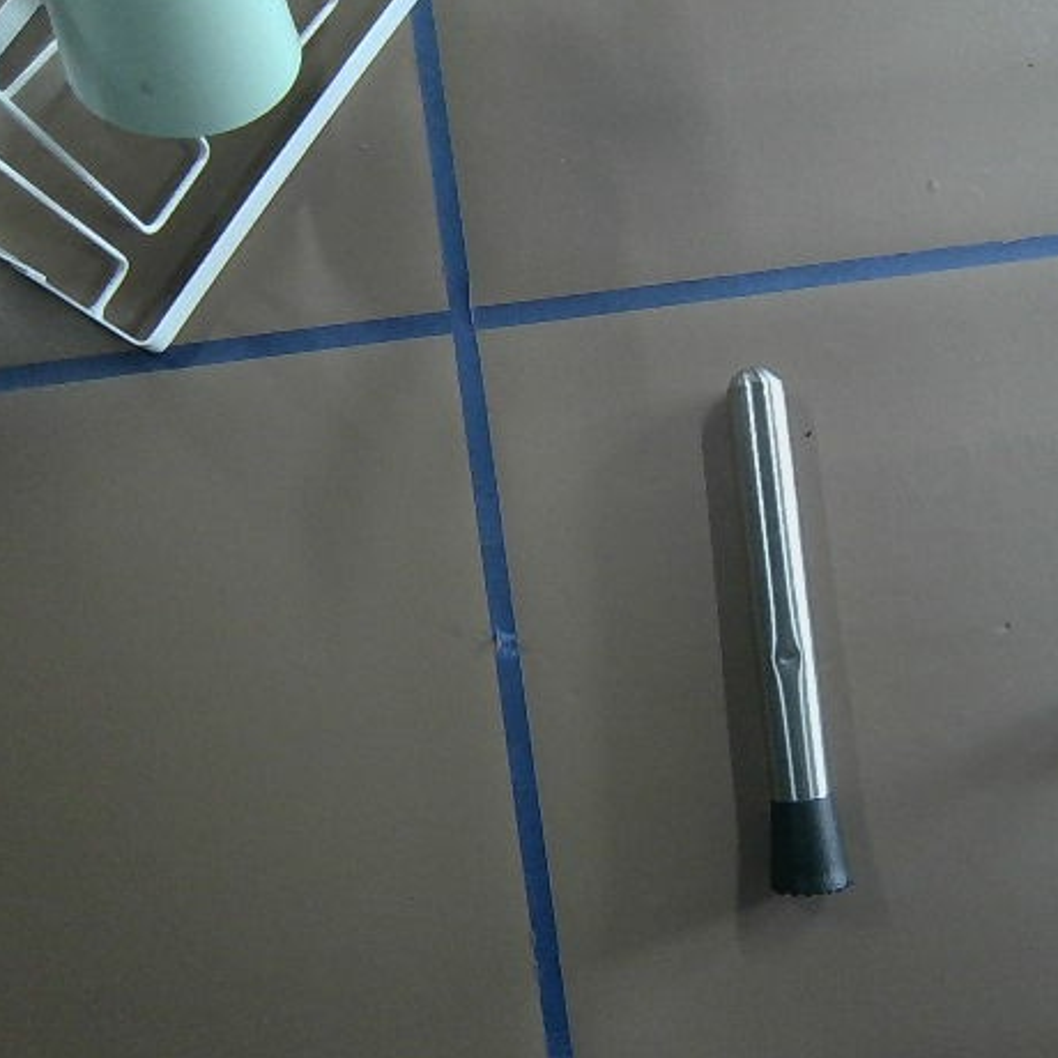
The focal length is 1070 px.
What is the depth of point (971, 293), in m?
0.459
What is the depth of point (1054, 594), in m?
0.450
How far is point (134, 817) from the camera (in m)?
0.419
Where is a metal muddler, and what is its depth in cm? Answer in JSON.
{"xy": [810, 865], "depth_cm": 41.1}
